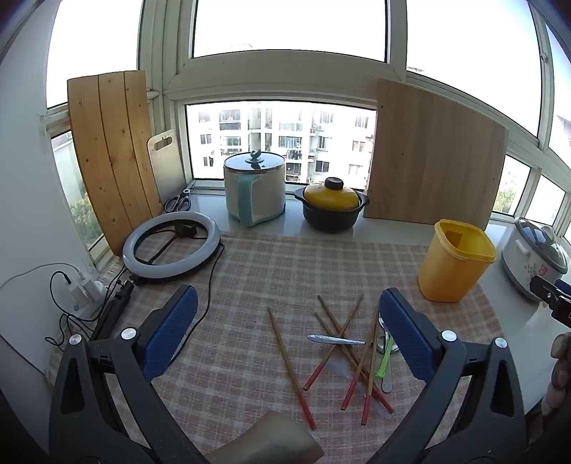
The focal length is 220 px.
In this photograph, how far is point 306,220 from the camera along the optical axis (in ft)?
1.921

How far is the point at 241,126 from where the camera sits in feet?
2.159

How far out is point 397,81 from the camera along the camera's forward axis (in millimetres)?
450

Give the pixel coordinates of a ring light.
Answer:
(171, 246)

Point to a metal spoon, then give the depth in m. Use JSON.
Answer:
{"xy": [335, 339], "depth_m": 0.299}

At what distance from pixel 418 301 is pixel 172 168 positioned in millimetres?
783

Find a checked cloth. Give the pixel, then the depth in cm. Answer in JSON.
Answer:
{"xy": [271, 271], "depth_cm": 44.2}

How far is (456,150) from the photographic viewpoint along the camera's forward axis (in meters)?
0.497

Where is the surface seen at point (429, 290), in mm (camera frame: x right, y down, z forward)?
(289, 132, 362)

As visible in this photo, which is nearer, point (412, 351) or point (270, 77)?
point (412, 351)

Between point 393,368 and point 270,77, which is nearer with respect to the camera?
point 393,368

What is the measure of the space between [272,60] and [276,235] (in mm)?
483

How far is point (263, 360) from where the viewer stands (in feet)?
0.933

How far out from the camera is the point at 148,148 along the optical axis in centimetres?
51.1

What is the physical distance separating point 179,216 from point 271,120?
1.324 ft

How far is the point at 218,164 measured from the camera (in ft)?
2.426

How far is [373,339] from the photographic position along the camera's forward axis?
12.11 inches

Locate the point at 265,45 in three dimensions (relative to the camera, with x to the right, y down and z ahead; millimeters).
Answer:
(-60, -514, 473)

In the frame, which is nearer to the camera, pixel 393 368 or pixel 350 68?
pixel 393 368

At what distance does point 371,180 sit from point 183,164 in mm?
623
